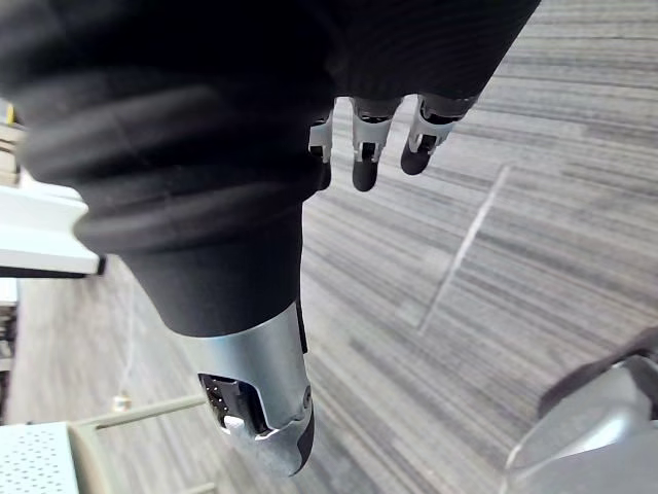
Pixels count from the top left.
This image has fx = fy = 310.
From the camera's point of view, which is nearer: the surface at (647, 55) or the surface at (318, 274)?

the surface at (647, 55)

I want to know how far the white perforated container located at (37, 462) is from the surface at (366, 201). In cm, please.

roughly 70.1 centimetres

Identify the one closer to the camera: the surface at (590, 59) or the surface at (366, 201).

the surface at (590, 59)

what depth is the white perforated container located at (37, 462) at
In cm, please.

roughly 45.4 centimetres

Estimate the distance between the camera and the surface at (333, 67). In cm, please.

roughly 6.3 centimetres

